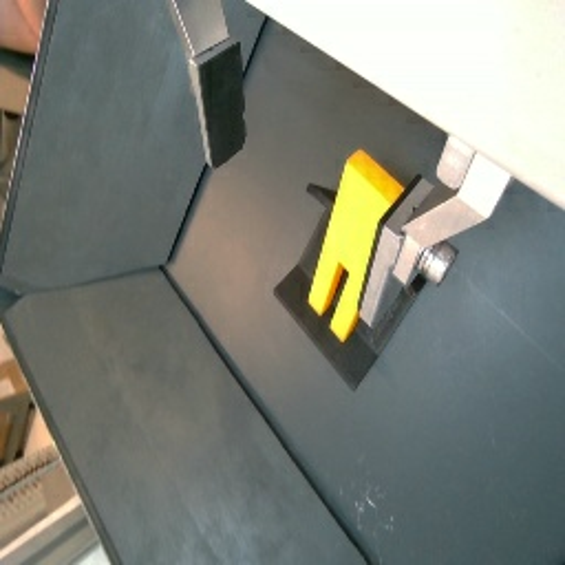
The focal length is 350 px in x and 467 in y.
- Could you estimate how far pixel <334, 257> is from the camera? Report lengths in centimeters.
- 32 centimeters
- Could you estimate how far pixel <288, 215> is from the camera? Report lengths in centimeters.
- 42 centimeters
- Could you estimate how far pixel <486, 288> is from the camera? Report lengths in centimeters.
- 32 centimeters
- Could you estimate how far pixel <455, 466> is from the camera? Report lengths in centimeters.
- 34 centimeters
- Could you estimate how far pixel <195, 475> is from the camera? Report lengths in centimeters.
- 42 centimeters
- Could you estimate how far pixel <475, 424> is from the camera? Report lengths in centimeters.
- 33 centimeters
